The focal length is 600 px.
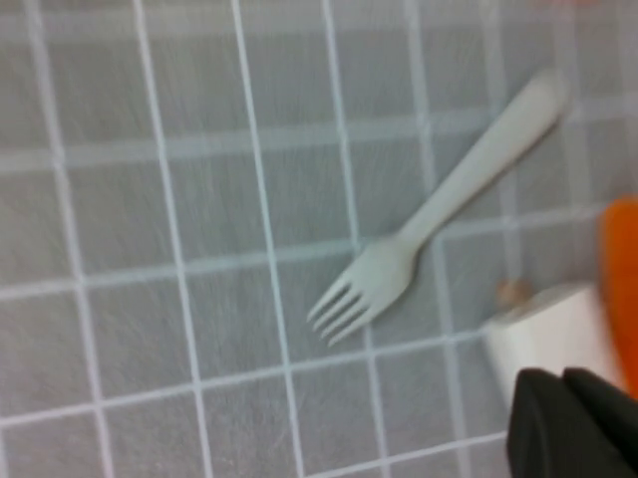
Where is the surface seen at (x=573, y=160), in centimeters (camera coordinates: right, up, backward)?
(13.3, 4.7, -31.5)

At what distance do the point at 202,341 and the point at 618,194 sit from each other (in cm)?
22.8

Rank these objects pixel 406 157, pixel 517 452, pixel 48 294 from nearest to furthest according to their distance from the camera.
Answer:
pixel 517 452 < pixel 48 294 < pixel 406 157

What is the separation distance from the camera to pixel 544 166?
12.25 inches

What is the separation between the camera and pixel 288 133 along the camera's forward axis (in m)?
0.277

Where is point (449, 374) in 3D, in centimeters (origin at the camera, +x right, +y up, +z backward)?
(6.2, -5.8, -28.5)

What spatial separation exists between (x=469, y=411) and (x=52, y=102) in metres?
0.230

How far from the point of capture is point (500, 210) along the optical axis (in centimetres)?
30.5

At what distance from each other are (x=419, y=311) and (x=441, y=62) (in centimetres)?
12.1

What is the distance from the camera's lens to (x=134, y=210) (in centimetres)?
25.8

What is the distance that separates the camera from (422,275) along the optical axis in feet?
0.960

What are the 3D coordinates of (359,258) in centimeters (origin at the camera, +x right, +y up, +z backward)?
(1.9, -0.3, -27.8)

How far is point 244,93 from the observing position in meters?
0.272

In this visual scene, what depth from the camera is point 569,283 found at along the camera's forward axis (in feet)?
1.011

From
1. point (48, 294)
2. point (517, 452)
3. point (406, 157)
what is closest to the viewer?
point (517, 452)

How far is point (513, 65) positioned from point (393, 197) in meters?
0.093

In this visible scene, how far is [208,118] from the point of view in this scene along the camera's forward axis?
0.268 metres

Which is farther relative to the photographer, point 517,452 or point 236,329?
point 236,329

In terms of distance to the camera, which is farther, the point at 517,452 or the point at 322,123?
the point at 322,123

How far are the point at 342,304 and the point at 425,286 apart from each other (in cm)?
4.6

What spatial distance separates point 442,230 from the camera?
29.7cm

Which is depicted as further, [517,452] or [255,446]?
[255,446]

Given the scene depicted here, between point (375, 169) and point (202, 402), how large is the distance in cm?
13.2
